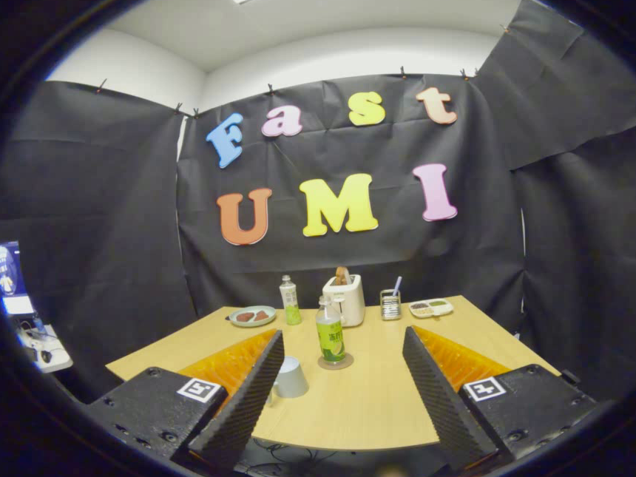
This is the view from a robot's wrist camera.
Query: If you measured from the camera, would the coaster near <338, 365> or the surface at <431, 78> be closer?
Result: the coaster near <338, 365>
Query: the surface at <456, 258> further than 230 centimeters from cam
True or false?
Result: false
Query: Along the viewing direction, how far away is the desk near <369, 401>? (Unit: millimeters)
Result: 362 millimeters
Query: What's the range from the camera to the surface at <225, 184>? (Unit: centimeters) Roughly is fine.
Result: 120 centimeters
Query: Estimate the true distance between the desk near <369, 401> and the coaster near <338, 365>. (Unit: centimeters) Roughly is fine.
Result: 18 centimeters
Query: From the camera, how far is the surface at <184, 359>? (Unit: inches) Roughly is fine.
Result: 22 inches
